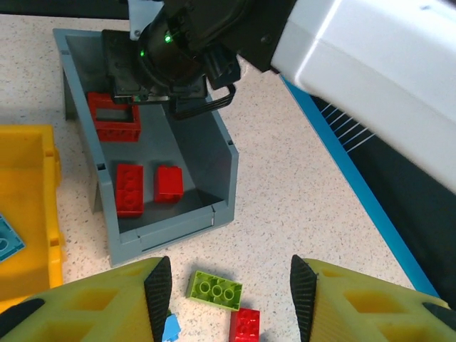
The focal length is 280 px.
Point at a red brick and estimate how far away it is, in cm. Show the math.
Location: (244, 328)
Edge pixels: (230, 324), (259, 324)
Span in pixels = 259 - 230 = 29 px
True span ≈ 3.5 cm
Distance = focal length × true span / span in pixels = 280 × 3.5 / 29 = 33.8 cm
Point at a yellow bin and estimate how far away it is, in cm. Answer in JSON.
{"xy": [29, 199], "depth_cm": 30.9}
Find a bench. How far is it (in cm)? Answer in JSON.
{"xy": [299, 214], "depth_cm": 47.1}
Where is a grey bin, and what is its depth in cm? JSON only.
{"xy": [227, 171], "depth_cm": 32.9}
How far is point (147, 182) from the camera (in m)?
0.378
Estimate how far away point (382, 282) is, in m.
0.070
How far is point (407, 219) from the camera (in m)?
0.546
